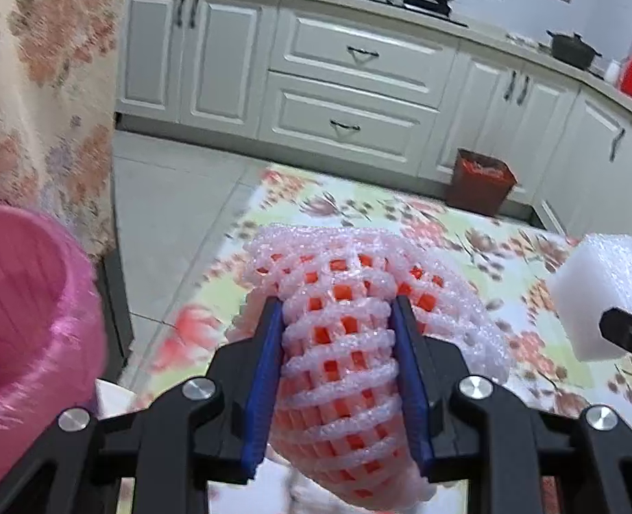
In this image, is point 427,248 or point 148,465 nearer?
point 148,465

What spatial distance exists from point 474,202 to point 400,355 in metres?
1.675

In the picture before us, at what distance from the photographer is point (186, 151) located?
71.32 inches

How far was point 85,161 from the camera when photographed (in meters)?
0.529

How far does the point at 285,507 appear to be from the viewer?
0.242m

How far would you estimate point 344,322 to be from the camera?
0.110 meters

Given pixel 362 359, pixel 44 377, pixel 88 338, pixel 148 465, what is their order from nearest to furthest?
pixel 148 465
pixel 362 359
pixel 44 377
pixel 88 338

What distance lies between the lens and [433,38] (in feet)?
4.725

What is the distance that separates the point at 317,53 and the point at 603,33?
1.461m

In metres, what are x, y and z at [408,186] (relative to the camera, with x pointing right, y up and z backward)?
(0.417, 0.316, -1.862)

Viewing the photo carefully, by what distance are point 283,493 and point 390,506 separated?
0.171 metres

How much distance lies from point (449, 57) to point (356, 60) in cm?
37.3

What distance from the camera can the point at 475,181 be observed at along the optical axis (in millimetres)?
1570

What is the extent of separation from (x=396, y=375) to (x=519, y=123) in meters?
1.815

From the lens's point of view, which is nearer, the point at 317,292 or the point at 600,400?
the point at 317,292

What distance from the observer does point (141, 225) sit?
1365 mm

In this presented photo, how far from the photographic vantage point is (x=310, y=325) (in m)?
0.110

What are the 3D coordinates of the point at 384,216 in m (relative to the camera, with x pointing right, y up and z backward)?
(0.088, 0.051, -0.537)

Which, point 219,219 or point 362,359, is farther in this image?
point 219,219

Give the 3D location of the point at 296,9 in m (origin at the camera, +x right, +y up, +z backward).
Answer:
(-0.086, 0.948, -1.437)

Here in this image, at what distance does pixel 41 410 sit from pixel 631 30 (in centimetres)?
218.4

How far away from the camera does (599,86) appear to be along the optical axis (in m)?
1.284

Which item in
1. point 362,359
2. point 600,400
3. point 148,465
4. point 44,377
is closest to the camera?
point 148,465
